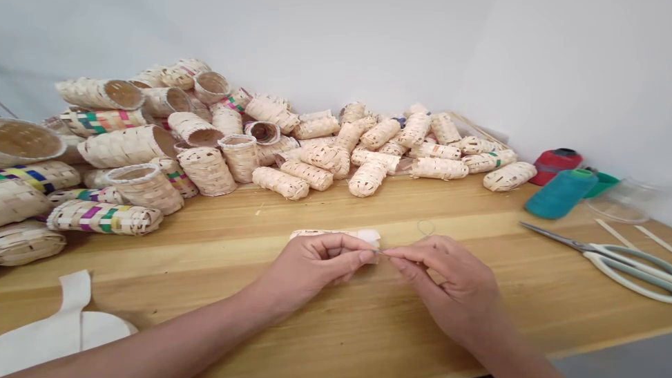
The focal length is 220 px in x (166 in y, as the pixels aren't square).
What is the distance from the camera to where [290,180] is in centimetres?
39.1

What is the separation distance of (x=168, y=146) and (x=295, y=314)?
1.454ft

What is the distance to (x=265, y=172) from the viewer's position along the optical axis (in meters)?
0.417

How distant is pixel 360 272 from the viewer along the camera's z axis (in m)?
0.270

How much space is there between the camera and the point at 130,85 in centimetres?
38.3

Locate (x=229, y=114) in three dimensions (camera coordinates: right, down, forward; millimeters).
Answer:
(-230, -215, 477)

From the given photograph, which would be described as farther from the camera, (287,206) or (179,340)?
(287,206)

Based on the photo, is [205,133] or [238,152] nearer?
[238,152]

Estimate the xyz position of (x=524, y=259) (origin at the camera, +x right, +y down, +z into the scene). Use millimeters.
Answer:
(254, 126, 288)

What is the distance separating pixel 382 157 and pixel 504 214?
0.856ft

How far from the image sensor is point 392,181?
0.474m

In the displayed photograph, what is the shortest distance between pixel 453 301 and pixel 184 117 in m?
0.521

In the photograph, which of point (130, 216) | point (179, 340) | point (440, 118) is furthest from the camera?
point (440, 118)

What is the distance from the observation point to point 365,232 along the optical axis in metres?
0.269

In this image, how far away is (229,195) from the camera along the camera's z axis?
0.431m

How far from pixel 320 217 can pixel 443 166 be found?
11.37 inches

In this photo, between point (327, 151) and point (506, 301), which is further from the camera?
point (327, 151)

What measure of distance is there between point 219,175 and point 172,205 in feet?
0.313

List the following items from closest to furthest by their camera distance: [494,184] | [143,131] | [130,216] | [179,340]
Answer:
1. [179,340]
2. [130,216]
3. [143,131]
4. [494,184]

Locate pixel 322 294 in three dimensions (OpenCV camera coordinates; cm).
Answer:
(-1.5, 15.8, 24.9)

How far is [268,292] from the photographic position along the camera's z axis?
0.573 ft

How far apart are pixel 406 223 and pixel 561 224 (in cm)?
26.6

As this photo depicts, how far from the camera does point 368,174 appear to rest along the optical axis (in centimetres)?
41.2
